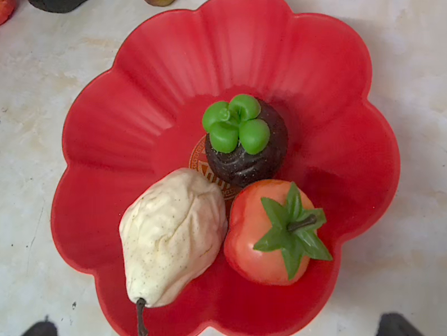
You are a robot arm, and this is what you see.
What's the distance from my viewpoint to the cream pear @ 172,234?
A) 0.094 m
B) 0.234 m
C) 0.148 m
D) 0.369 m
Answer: B
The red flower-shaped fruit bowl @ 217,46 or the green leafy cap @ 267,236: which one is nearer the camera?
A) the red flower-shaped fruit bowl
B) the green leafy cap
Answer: B
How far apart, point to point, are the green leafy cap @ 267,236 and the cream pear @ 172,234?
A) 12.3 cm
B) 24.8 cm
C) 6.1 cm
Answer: C
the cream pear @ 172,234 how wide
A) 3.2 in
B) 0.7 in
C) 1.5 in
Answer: A
